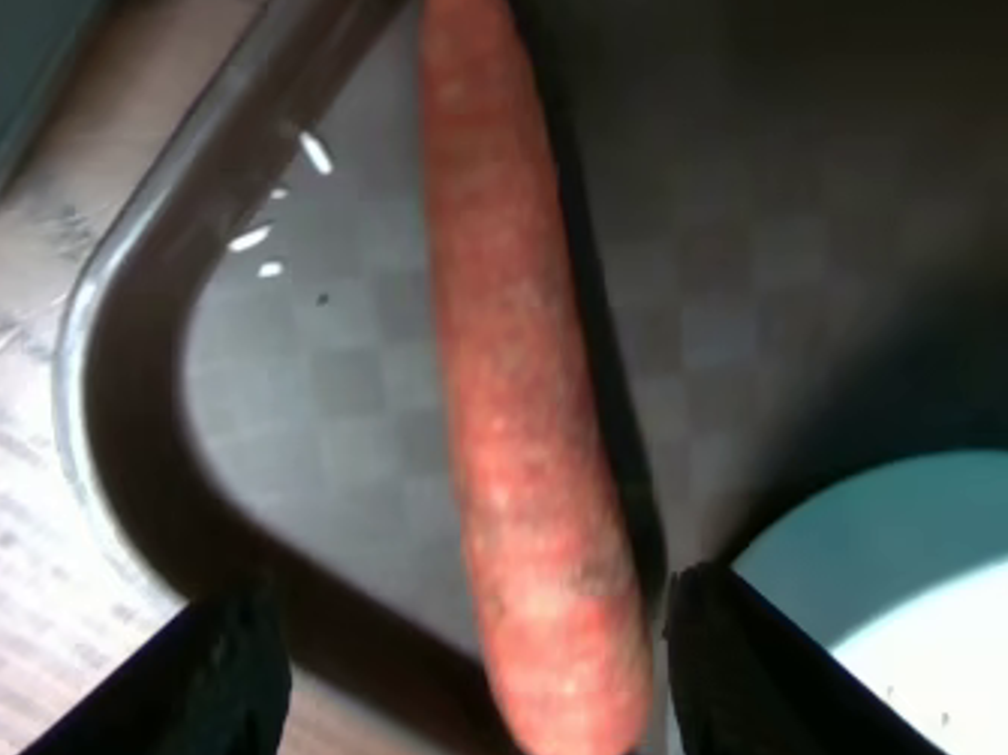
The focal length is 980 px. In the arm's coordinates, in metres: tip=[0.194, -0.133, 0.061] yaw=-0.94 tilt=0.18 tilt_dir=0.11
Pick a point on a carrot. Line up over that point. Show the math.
Carrot: pixel (522, 359)
Going straight down, the gripper lands at: (428, 385)
Gap right in the picture ≈ 0.013 m
Gap up in the picture ≈ 0.008 m
Picture right, in the arm's axes = (cos(yaw), sin(yaw)) = (cos(-0.94), sin(-0.94)) = (0.590, -0.808)
Picture up, in the arm's axes = (-sin(yaw), cos(yaw)) = (0.808, 0.590)
Move = gap right * picture right + gap up * picture up = 0.013 * (0.590, -0.808) + 0.008 * (0.808, 0.590) = (0.014, -0.006) m
New position = tip + move = (0.194, -0.133) + (0.014, -0.006) = (0.208, -0.139) m
Distance to move = sqrt(0.014^2 + (-0.006)^2) = 0.015 m
Already lined up (within 0.02 m)? 0.015 < 0.02, so yes
